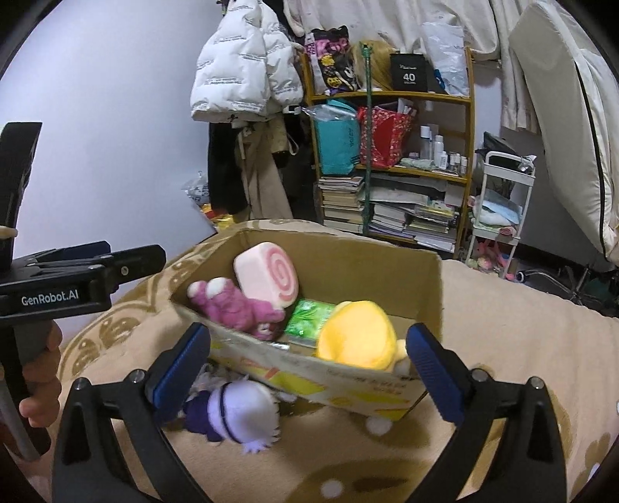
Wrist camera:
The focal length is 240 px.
what's the real distance the box at (x=348, y=381) to the pink bear at (x=236, y=308)
[cm]
Around 12.4 centimeters.

what's the real distance the spot at pixel (x=365, y=384) to the spot at pixel (x=115, y=176)
[cm]
Around 124.3 centimeters.

what's the real distance the spot at pixel (x=469, y=324) to the spot at pixel (x=473, y=312)
[cm]
Around 2.7 centimeters.

what's the real distance the spot at pixel (x=340, y=339) to the spot at pixel (x=445, y=396)
[cm]
Around 14.7 centimeters.

Give the depth of the box at (x=348, y=381) relative to the camera. [cm]
Around 15.5 centimeters.

Give me the range from the camera to the pink bear at (x=236, y=308). [cm]
Around 21.8 centimeters.

Estimate depth: the spot at pixel (x=340, y=339). [cm]
Around 20.7 centimeters.

